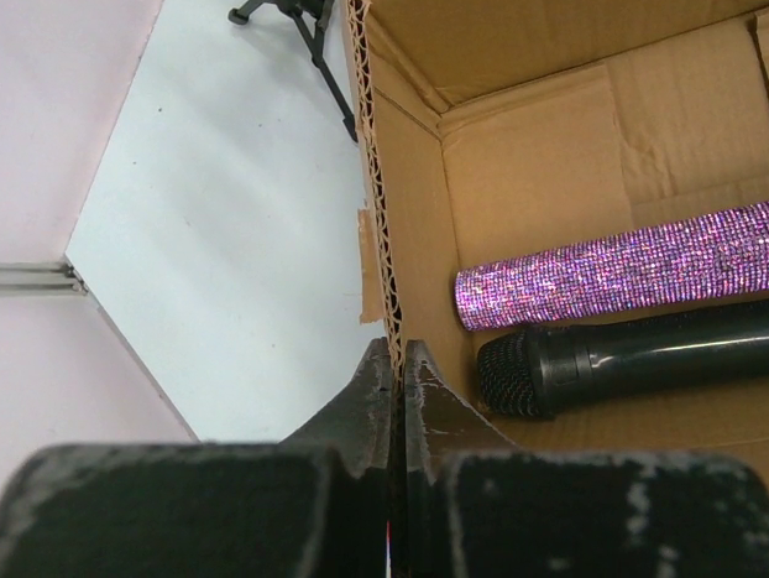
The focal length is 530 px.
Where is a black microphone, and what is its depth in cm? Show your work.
Position in the image: (684, 349)
Edges: (700, 309), (711, 382)
Size in the image = sqrt((711 - 700)^2 + (382 - 309)^2) = 74 px
True size ≈ 3.4 cm
Depth = focal length * true size / size in the image = 530 * 3.4 / 74 = 24.4 cm
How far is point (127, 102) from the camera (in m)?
0.588
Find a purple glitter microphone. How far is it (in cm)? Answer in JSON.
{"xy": [671, 256], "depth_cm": 24.7}
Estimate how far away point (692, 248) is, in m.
0.244
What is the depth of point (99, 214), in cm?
61.8
